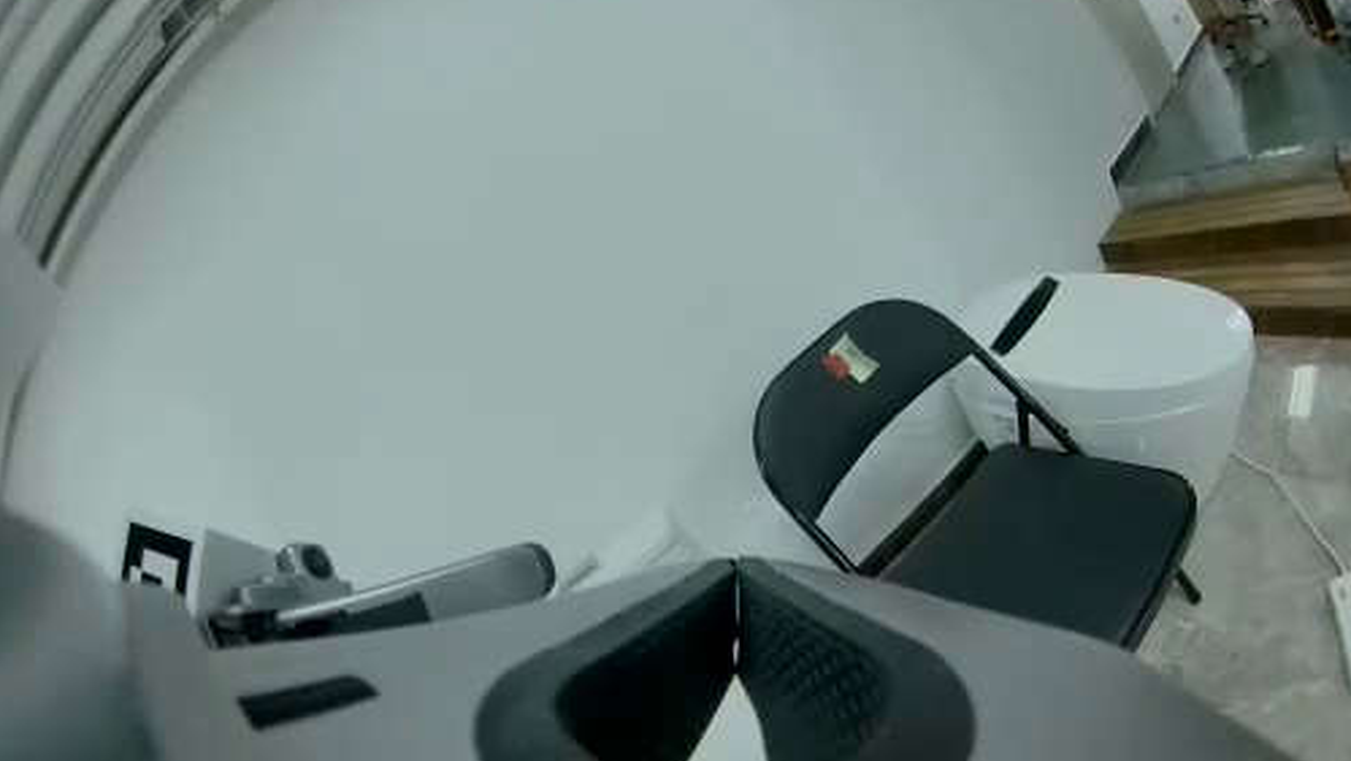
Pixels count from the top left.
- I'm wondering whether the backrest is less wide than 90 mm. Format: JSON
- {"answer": false}
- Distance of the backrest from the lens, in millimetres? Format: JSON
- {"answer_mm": 675}
